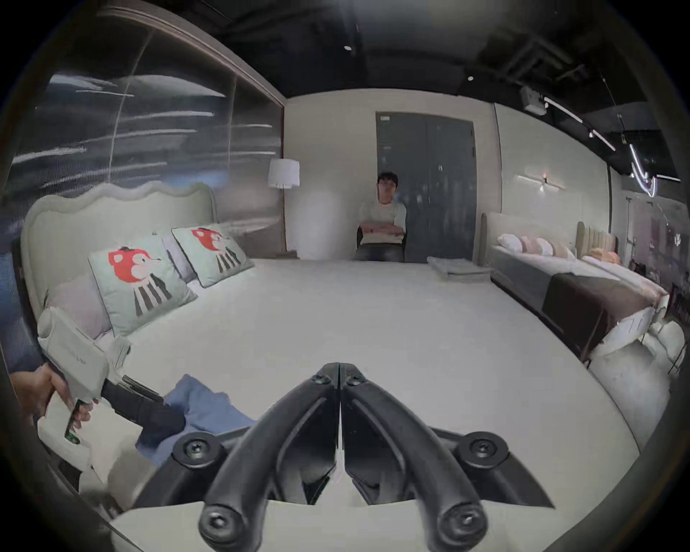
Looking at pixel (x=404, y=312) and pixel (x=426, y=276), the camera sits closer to pixel (x=404, y=312).
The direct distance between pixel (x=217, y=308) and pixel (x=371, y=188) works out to 246 centimeters.
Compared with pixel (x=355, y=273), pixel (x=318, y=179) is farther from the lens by 156 centimeters.
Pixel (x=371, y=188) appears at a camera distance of 258 centimeters.
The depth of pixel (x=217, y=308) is 67 centimeters.
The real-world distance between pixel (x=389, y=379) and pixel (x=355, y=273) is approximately 73 centimeters.
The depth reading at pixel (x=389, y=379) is 38 centimeters.
